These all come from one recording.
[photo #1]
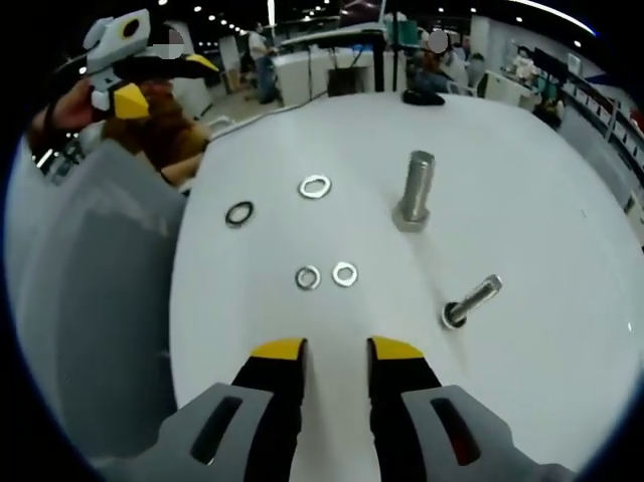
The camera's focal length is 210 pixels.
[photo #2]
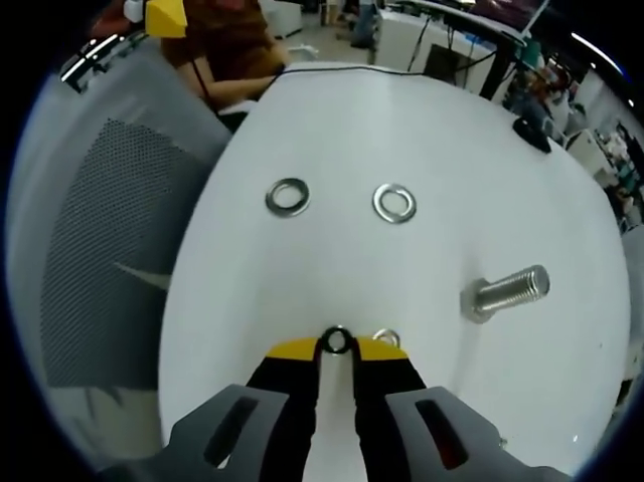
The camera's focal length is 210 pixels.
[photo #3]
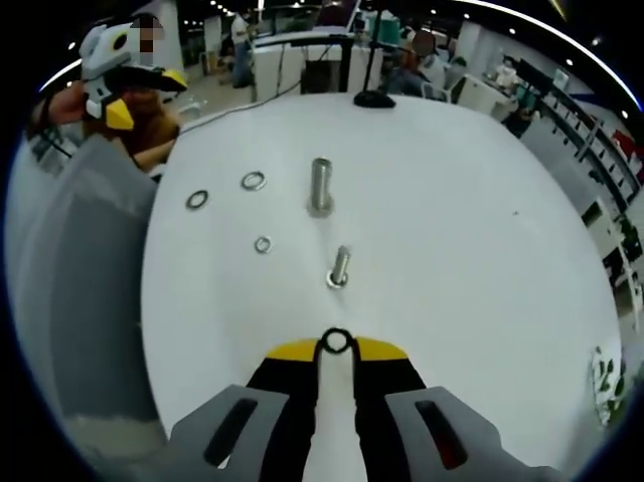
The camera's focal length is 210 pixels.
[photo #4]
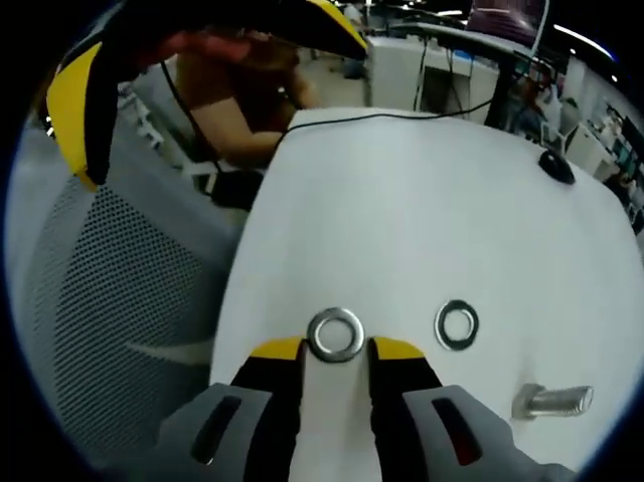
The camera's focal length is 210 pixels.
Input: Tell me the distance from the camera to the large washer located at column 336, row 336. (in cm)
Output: about 12.7 centimetres
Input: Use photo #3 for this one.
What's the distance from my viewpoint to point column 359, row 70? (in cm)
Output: about 151.7 centimetres
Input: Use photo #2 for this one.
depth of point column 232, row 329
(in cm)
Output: about 12.5 centimetres
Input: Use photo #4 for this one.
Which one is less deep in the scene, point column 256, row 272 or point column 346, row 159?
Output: point column 256, row 272
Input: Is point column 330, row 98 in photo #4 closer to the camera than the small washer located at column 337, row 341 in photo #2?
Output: no
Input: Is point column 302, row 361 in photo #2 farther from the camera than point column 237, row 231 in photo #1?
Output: no
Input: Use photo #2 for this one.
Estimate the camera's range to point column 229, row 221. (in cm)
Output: about 15.6 centimetres
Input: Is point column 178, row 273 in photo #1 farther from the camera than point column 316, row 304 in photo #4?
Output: yes
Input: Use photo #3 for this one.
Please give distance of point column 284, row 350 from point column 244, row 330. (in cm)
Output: about 10.3 centimetres
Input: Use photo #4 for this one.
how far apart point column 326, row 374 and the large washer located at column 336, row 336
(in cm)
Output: about 2.6 centimetres
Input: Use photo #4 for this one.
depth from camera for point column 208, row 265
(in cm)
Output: about 15.9 centimetres
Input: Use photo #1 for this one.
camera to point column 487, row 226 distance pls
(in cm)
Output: about 16.7 centimetres
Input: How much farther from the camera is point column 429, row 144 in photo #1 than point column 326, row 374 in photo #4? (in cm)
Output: 14.2 centimetres
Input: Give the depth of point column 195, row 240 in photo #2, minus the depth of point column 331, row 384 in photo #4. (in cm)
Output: 4.0 centimetres
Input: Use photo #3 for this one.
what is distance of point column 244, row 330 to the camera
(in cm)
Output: about 17.0 centimetres
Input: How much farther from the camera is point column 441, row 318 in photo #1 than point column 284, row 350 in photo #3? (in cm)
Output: 4.0 centimetres
